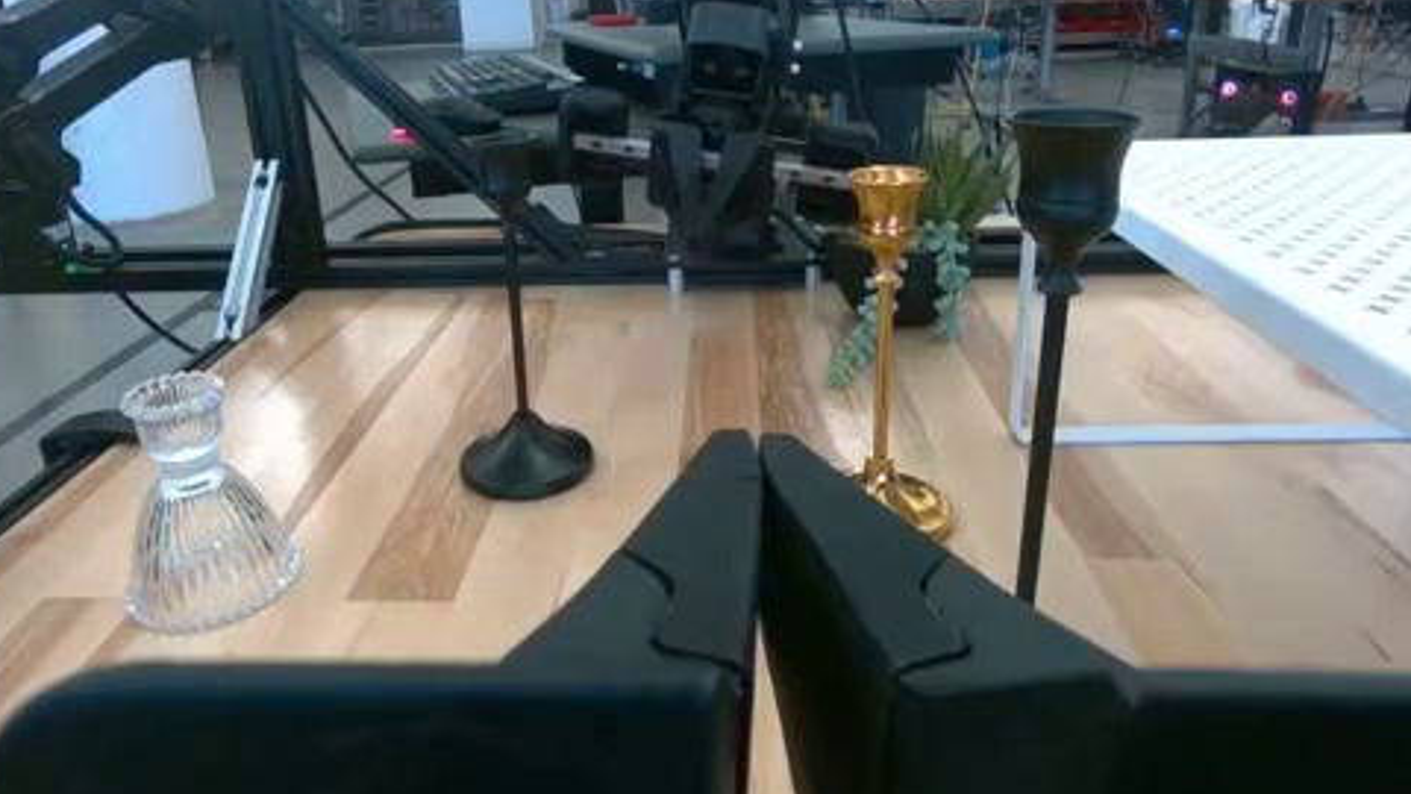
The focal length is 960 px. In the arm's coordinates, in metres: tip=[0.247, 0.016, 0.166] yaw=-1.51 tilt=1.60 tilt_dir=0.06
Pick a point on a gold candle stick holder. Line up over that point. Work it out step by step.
Gold candle stick holder: at (889, 186)
Spot straight below the gripper: below the image
Error right in the image: about 0.072 m
Error up in the image: about 0.272 m
Image right, in the arm's axes = (cos(yaw), sin(yaw)) = (cos(-1.51), sin(-1.51)) = (0.061, -0.998)
Image up, in the arm's axes = (-sin(yaw), cos(yaw)) = (0.998, 0.061)
Move = error right * image right + error up * image up = 0.072 * (0.061, -0.998) + 0.272 * (0.998, 0.061) = (0.276, -0.055) m
Target = tip + move = (0.247, 0.016) + (0.276, -0.055) = (0.523, -0.039) m
Length of the move = sqrt(0.276^2 + (-0.055)^2) = 0.281 m
Lined up before the move (within 0.02 m)? 0.281 >= 0.02, so no
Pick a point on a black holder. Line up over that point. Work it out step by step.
Black holder: at (524, 463)
Spot straight below the gripper: below the image
Error right in the image: about -0.090 m
Error up in the image: about 0.318 m
Image right, in the arm's axes = (cos(yaw), sin(yaw)) = (cos(-1.51), sin(-1.51)) = (0.061, -0.998)
Image up, in the arm's axes = (-sin(yaw), cos(yaw)) = (0.998, 0.061)
Move = error right * image right + error up * image up = -0.090 * (0.061, -0.998) + 0.318 * (0.998, 0.061) = (0.312, 0.109) m
Target = tip + move = (0.247, 0.016) + (0.312, 0.109) = (0.559, 0.125) m
Length of the move = sqrt(0.312^2 + 0.109^2) = 0.330 m
Lined up before the move (within 0.02 m)? 0.330 >= 0.02, so no
